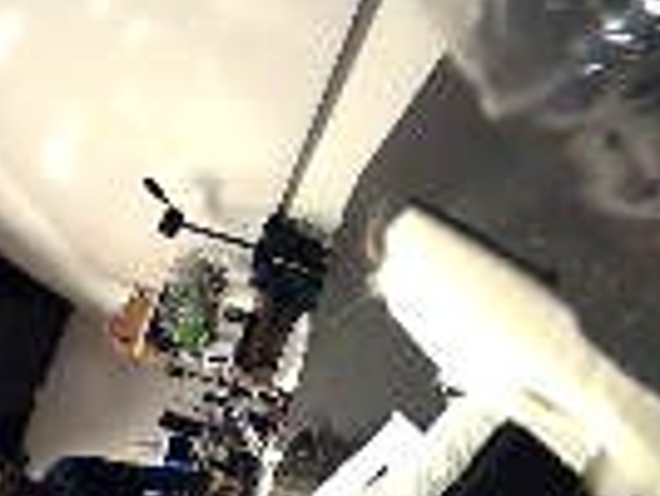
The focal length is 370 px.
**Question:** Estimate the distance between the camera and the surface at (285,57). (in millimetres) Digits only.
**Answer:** 703

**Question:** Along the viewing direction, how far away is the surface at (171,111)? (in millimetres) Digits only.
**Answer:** 915

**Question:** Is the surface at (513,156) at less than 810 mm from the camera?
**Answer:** yes

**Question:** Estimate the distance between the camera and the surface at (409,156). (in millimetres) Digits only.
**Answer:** 625

